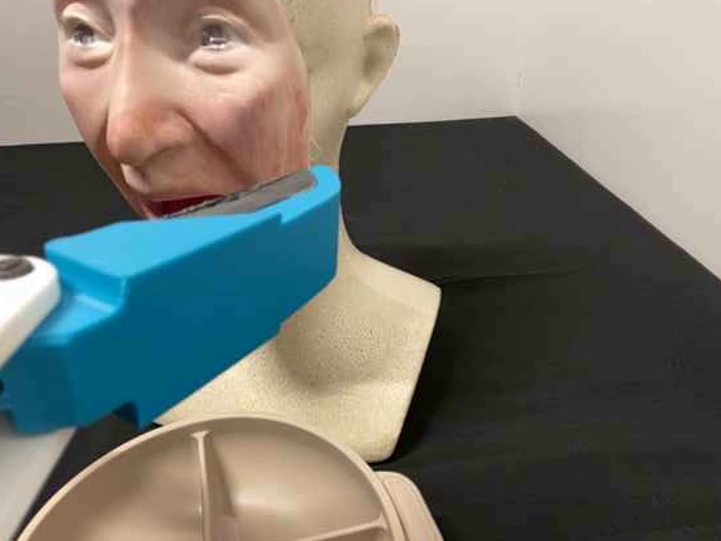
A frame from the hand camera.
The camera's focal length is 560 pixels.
How far is the surface at (22,18) to the surface at (606,4)?
=> ~80.1cm
Estimate the distance between the camera and the surface at (617,174).
=> ~64.5cm
Of the surface at (22,18) and the surface at (649,424), which sits deeper in the scene?
=> the surface at (22,18)
